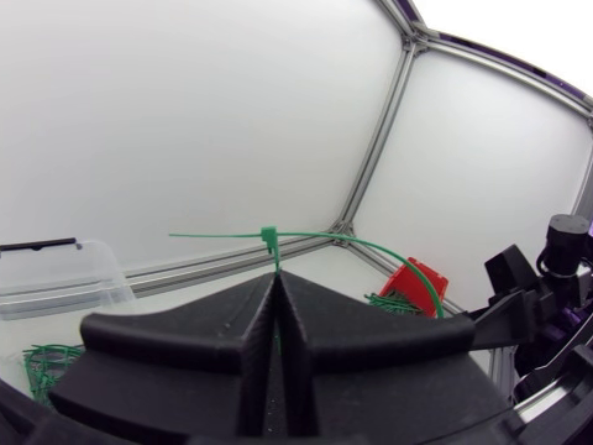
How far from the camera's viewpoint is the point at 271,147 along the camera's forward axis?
58.5 centimetres

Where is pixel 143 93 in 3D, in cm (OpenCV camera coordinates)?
(-22.0, -18.5, 33.1)

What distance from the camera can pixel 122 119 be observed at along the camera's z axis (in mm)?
327

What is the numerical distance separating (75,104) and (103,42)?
0.091m

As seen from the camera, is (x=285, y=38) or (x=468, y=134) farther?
(x=468, y=134)

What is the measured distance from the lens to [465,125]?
0.708 meters

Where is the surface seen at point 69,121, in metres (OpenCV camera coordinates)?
(-0.303, -0.130, 0.266)

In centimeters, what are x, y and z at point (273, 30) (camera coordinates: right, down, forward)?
(-3.6, -34.9, 42.3)

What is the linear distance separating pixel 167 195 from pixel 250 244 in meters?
0.288

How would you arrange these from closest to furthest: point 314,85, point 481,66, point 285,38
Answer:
1. point 285,38
2. point 314,85
3. point 481,66

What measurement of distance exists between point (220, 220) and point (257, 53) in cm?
34.9

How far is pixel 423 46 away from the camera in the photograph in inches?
28.12

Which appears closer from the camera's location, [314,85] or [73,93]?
[73,93]

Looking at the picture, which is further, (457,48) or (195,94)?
(457,48)

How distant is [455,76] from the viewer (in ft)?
2.273

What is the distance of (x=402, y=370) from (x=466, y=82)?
0.932 m

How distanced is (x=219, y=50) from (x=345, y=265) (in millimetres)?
705

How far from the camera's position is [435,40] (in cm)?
68.3

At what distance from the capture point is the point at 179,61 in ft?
1.120

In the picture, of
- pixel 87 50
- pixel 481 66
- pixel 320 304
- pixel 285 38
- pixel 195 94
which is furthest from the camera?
pixel 481 66

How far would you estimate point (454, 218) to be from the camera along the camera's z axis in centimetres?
77.6

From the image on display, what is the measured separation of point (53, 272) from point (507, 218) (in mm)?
1105

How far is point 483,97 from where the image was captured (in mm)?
650
